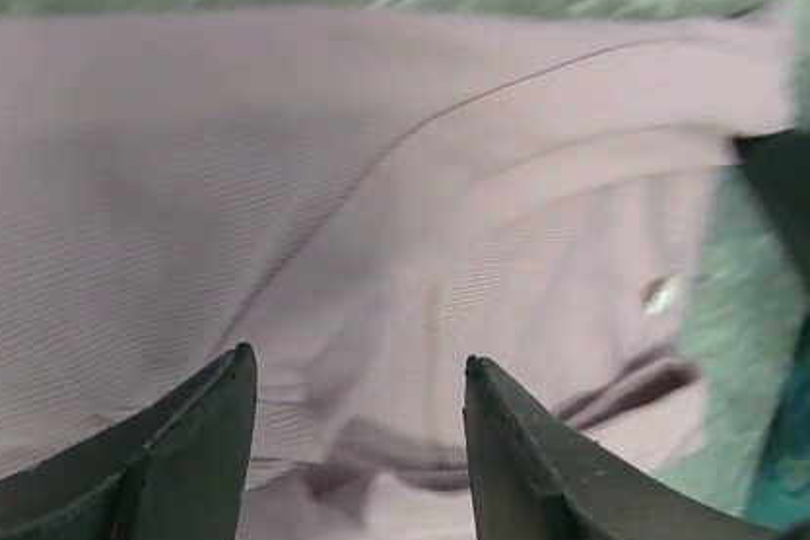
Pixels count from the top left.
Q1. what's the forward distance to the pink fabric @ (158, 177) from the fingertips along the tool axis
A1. The forward distance from the fingertips along the gripper's pointing direction to the pink fabric @ (158, 177) is 0.037 metres.

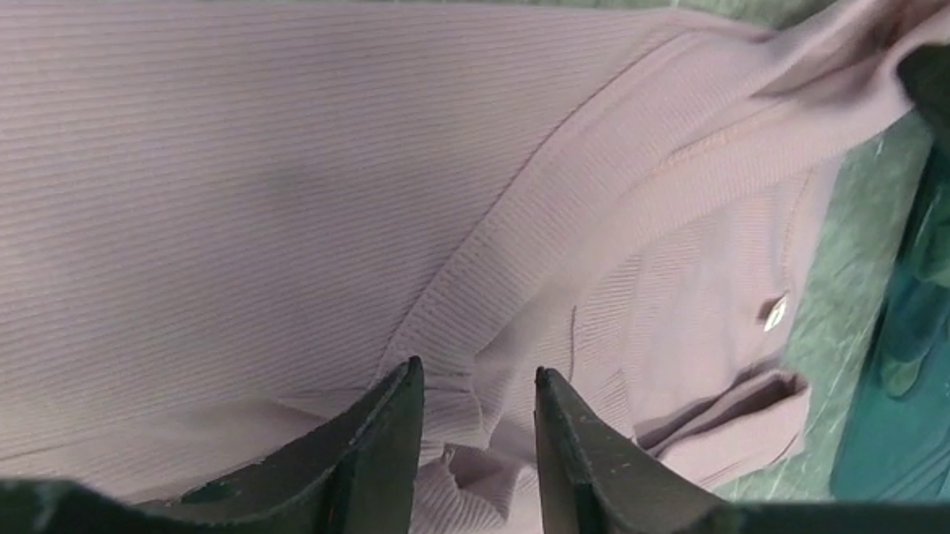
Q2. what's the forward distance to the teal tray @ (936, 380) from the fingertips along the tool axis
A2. The forward distance from the fingertips along the gripper's pointing direction to the teal tray @ (936, 380) is 0.132 metres.

